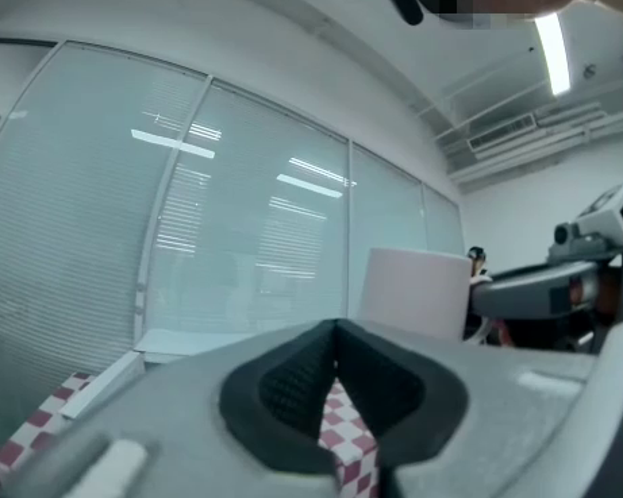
Taking the spot at (272,313) as the reference, how far behind it is the spot at (404,116) in depth in metres? Leave out the unit.

1.12

I'd like to know how much farther the spot at (430,157) is than the spot at (189,158) from where the camera is. I need it in metres. Leave out the unit.

1.54

what depth is the spot at (364,215) at
I need it in metres. Leave out the unit.

1.66

Please estimate how far the spot at (430,157) lies from the spot at (415,216). I need it in metres. Leave out the unit.

1.23

What's the as-the-crow-flies distance from the spot at (404,116) to the spot at (364,215) in metres? Leave out the unit.

1.89

distance camera the spot at (415,216)
I need it in metres. Leave out the unit.

2.10

